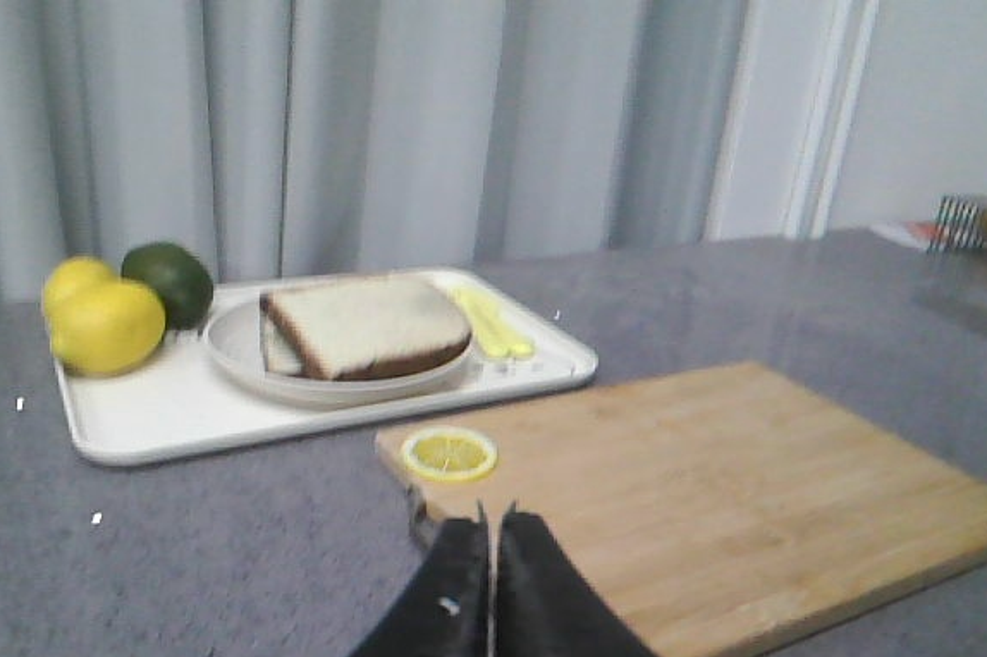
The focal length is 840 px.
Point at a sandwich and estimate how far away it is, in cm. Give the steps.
Position in the image: (363, 327)
Edge pixels: (263, 333), (467, 322)
Apparent size = sqrt((467 - 263)**2 + (333 - 322)**2) = 204 px
Physical size ~ 14.9 cm
Distance from the camera = focal length * physical size / apparent size = 840 * 14.9 / 204 = 61.4 cm
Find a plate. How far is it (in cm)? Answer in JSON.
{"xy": [231, 336], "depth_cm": 64.6}
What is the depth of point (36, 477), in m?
0.485
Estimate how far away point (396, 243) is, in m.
0.916
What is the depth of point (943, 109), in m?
1.195
